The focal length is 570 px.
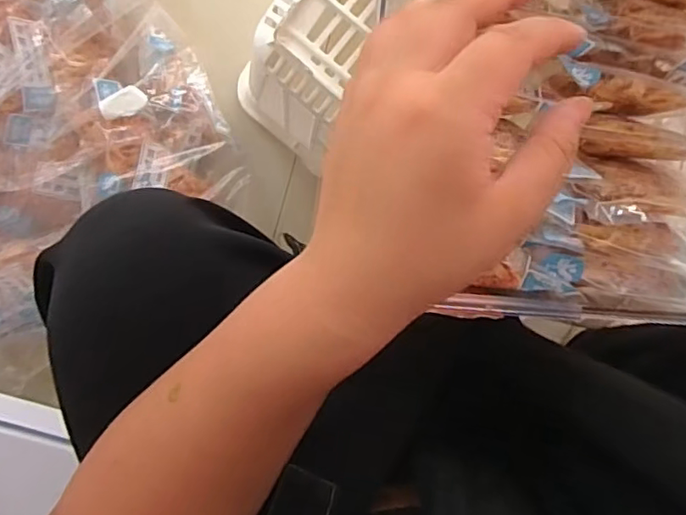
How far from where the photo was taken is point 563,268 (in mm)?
341

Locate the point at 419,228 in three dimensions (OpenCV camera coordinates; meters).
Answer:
(0.025, -0.010, 0.185)

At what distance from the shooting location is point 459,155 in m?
0.175

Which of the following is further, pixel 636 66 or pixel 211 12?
pixel 211 12

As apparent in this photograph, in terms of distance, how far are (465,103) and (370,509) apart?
11.38 inches

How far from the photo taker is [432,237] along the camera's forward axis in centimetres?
18.7

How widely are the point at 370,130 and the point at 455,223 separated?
0.136 feet

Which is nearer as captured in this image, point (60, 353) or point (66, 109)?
point (60, 353)

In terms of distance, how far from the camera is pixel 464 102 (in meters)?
0.172

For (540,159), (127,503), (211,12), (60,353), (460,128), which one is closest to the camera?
(460,128)

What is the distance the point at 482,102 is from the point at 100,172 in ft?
1.538

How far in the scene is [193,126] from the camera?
58.7 centimetres

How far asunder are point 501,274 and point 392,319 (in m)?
0.158

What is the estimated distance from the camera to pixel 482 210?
0.608ft

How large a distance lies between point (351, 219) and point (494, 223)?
4.8 centimetres

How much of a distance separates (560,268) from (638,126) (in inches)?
3.68

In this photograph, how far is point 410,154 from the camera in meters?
0.178

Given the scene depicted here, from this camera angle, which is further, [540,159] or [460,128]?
[540,159]

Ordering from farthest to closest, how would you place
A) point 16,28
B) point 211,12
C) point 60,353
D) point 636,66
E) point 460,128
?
point 211,12 → point 16,28 → point 636,66 → point 60,353 → point 460,128

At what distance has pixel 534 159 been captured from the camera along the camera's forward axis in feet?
0.635

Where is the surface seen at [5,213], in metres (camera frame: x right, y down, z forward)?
(-0.340, -0.047, 0.580)

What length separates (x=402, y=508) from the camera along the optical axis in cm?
37.6

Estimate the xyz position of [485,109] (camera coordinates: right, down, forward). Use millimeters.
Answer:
(44, -47, 175)
